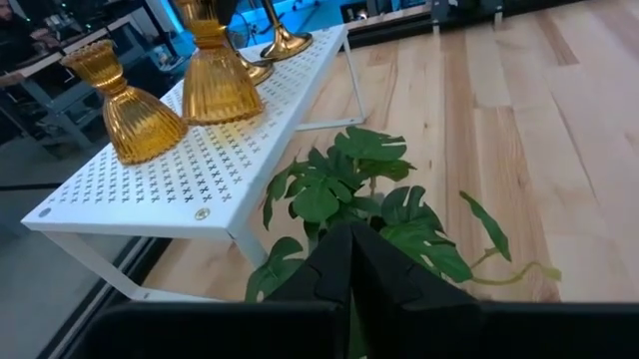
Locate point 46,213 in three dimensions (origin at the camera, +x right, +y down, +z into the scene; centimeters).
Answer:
(-22.7, 2.5, 26.5)

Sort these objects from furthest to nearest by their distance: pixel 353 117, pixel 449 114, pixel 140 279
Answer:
1. pixel 353 117
2. pixel 449 114
3. pixel 140 279

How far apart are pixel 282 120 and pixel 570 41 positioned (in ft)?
1.580

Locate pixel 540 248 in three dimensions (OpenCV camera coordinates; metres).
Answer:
(0.183, 0.055, 0.268)

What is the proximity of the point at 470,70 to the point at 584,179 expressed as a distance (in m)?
0.266

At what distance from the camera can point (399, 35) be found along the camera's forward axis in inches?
26.80

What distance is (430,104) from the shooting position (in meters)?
0.466

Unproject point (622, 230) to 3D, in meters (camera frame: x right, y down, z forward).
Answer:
(0.240, 0.038, 0.255)

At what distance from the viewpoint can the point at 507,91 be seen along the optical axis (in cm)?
43.1

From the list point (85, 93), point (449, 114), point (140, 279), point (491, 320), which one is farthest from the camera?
point (85, 93)

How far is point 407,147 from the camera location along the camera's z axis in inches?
16.17

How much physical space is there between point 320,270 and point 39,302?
2273mm

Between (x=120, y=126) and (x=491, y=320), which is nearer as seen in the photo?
(x=491, y=320)

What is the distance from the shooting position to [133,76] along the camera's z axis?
10.472 ft

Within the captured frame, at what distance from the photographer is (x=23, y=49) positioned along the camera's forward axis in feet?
8.980

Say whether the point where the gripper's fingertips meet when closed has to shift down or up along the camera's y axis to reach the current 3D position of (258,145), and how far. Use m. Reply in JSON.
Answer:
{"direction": "up", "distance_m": 0.048}

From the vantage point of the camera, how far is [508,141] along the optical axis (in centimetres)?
36.3

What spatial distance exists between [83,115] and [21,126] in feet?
1.727

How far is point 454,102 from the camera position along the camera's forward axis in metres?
0.452

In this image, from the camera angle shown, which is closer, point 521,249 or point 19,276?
point 521,249

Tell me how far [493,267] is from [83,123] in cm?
349.9

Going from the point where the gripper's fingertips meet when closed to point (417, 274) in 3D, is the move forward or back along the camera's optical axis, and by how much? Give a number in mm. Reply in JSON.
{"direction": "back", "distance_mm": 41}

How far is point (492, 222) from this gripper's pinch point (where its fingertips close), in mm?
131

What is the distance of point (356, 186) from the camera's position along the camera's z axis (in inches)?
8.40

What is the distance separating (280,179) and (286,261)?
54 millimetres

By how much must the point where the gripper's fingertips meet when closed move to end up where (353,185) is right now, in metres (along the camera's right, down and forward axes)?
(0.011, -0.017, 0.104)

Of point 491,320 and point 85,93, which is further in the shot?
point 85,93
